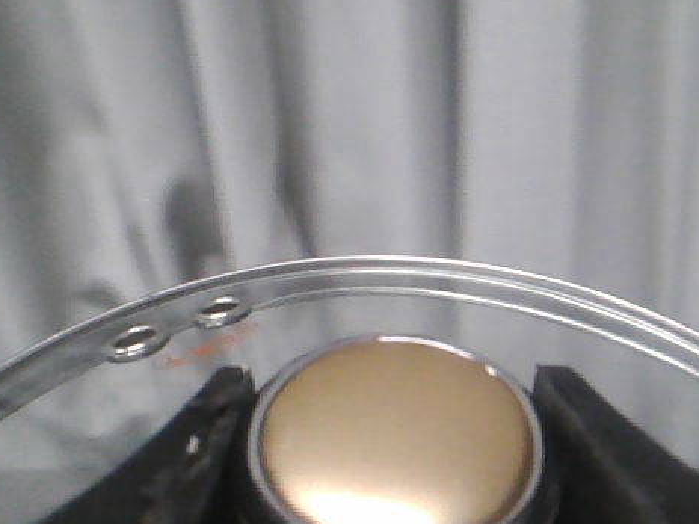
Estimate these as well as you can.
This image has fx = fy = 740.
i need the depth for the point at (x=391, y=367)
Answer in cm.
Somewhere near 10.3 centimeters.
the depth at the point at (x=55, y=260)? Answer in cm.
59.0 centimeters or so.
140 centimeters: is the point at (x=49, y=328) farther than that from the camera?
nope
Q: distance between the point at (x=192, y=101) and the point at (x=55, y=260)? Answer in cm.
Close to 17.4 centimeters.
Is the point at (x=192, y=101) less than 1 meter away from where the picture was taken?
yep
